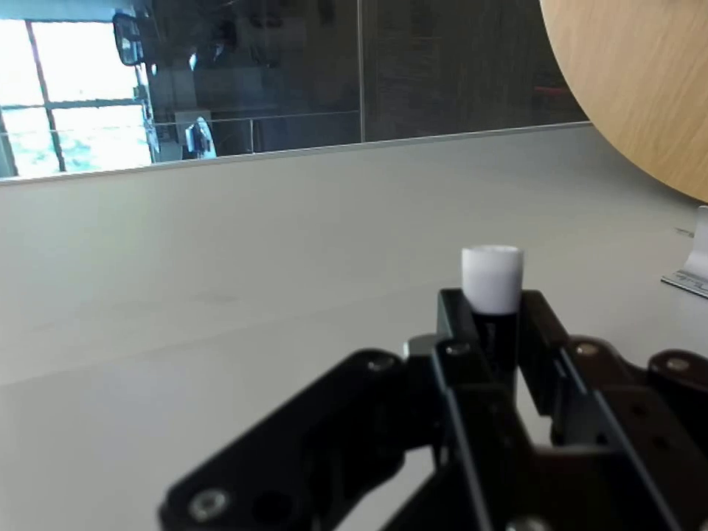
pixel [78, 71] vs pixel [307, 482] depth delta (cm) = 116.9
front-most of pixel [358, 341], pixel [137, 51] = pixel [358, 341]
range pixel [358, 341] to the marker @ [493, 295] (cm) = 19.3
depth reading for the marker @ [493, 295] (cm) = 15.4
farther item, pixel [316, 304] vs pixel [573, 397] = pixel [316, 304]
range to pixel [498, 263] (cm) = 15.3
